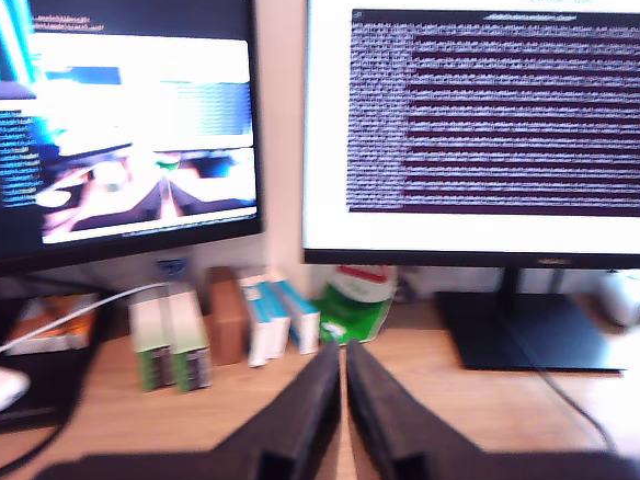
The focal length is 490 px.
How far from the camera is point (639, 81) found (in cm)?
48.8

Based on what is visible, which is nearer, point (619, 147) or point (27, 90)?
point (27, 90)

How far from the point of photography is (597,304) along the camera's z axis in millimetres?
694

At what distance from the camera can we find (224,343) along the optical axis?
53.8 cm

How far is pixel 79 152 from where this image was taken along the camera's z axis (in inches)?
18.86

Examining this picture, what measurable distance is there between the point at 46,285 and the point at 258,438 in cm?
63.1

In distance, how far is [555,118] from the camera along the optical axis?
19.70 inches

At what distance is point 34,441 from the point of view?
17.12 inches

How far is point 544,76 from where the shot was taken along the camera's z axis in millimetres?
490

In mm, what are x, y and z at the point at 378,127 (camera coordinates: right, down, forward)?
(60, -115, 509)

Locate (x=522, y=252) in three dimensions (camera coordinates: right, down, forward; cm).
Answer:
(22.1, 1.4, 53.9)

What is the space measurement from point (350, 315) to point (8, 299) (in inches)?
16.76

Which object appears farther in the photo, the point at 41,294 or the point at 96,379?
the point at 41,294

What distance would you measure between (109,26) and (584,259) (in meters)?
0.533

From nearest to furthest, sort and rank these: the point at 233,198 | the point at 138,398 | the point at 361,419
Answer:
the point at 361,419, the point at 138,398, the point at 233,198

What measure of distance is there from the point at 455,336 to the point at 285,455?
0.555 meters

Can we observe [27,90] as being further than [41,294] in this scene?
No

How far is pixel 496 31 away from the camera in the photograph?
48.1cm

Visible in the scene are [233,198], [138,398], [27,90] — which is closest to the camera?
[27,90]

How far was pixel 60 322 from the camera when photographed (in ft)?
1.717

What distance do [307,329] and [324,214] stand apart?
13.3 centimetres

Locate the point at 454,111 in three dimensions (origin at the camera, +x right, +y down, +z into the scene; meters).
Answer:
(0.136, -0.130, 0.502)

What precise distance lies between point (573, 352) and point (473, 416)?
7.17 inches
